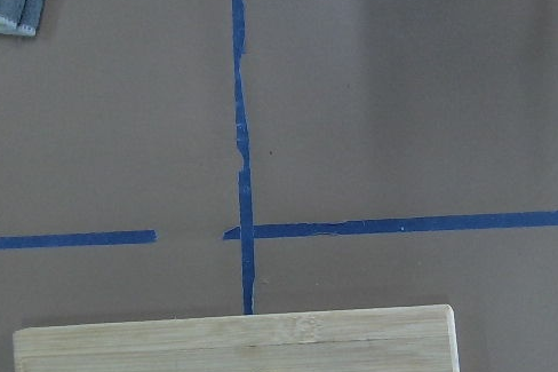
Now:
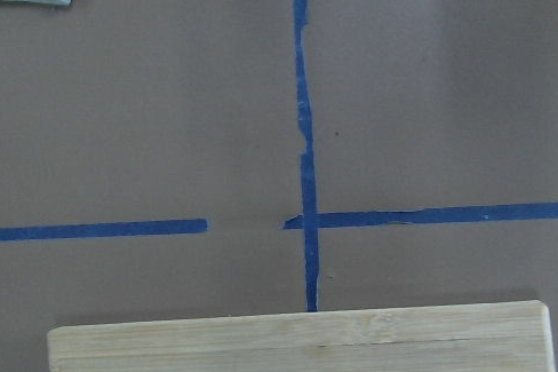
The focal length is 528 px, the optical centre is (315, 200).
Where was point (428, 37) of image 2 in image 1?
[350, 65]
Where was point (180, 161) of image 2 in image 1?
[131, 178]
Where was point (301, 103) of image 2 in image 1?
[239, 125]
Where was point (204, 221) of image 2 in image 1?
[153, 232]
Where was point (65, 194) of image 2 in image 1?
[30, 207]
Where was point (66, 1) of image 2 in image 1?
[31, 33]
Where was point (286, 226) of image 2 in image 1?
[225, 236]
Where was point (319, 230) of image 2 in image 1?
[255, 240]
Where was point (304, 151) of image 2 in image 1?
[242, 169]
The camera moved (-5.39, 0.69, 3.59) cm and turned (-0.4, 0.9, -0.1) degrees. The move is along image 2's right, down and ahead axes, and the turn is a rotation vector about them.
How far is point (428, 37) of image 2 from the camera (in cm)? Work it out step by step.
Match in image 1: (350, 65)
Lens distortion: small
Without the rotation = (350, 65) rotated by (0.4, -0.9, 0.1) degrees = (342, 61)
Shift in x = 342 - 428 = -86 px
Pixels from centre = 342 - 315 = 27 px
Depth = (focal length · move right - pixels from centre · move ahead) / shift = (528 · (-5.39) - 27 · 3.59) / (-86) = (-2845.92 - 96.93) / (-86) = -2942.85 / (-86) = 34.2 cm
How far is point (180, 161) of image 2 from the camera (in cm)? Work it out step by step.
Match in image 1: (131, 178)
Lens distortion: small
Without the rotation = (131, 178) rotated by (0.4, -0.9, 0.1) degrees = (122, 174)
Shift in x = 122 - 180 = -58 px
Pixels from centre = 122 - 315 = -193 px
Depth = (focal length · move right - pixels from centre · move ahead) / shift = (528 · (-5.39) - (-193) · 3.59) / (-58) = (-2845.92 - (-692.87)) / (-58) = -2153.05 / (-58) = 37.1 cm
